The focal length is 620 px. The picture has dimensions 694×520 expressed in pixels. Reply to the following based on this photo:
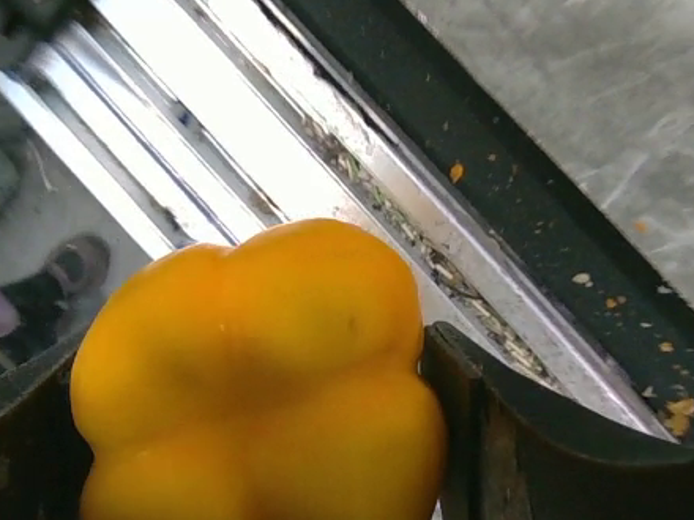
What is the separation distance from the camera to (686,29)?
165 mm

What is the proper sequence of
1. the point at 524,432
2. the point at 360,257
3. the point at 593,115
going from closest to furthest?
the point at 524,432
the point at 360,257
the point at 593,115

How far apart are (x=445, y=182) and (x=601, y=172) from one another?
0.144 feet

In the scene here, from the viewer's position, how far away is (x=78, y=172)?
21.4cm

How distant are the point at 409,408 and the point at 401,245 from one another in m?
0.100

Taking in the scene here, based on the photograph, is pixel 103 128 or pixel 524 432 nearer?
pixel 524 432

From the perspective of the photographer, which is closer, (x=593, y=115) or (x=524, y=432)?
(x=524, y=432)

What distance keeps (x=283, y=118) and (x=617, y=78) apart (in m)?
0.097

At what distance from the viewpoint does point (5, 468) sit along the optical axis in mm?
74

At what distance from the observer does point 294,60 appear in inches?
7.48

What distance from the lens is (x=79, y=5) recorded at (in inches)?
7.87

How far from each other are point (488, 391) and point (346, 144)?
114 mm

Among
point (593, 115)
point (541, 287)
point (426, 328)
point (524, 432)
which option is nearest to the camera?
point (524, 432)

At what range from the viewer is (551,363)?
195mm

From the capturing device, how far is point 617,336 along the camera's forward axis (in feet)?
0.639

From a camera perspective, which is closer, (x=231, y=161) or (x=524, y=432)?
(x=524, y=432)

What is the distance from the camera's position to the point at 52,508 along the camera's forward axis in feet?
0.288

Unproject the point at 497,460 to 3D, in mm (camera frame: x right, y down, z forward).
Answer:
(21, 28, 87)

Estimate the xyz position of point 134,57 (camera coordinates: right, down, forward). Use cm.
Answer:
(-7.1, -6.8, 20.2)

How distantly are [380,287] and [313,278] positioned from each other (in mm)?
12

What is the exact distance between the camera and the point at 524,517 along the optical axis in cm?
7.7

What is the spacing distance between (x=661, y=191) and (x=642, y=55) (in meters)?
0.037

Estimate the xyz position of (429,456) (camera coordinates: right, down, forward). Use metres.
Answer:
(0.014, 0.032, 0.103)
